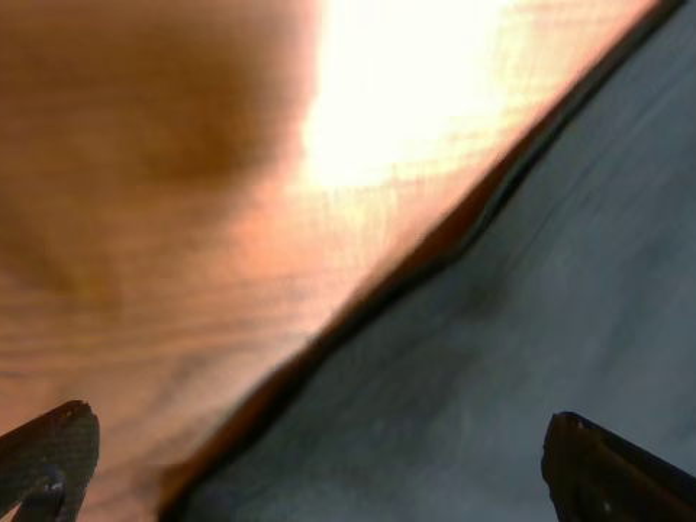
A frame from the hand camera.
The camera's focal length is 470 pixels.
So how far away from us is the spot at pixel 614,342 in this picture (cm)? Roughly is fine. 14
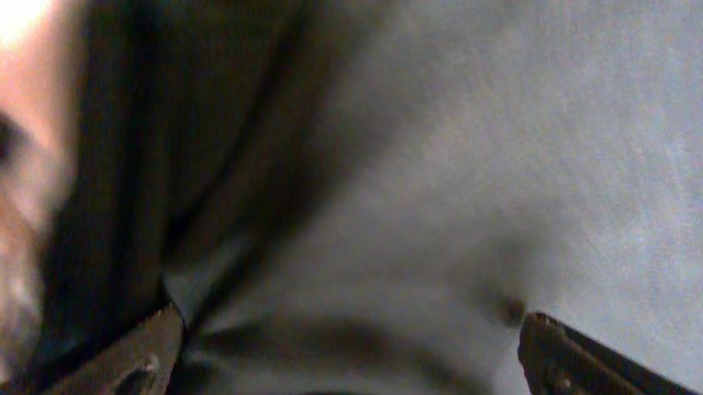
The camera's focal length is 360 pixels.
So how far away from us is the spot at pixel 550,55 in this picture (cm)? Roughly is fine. 9
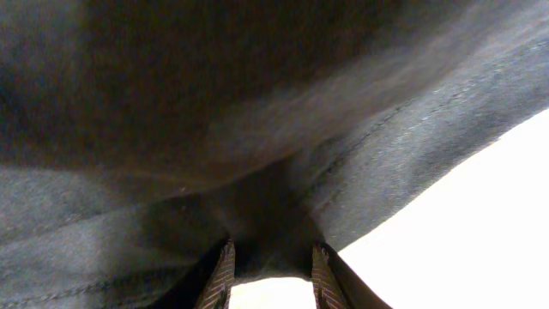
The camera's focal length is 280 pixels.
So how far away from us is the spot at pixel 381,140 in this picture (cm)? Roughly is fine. 10
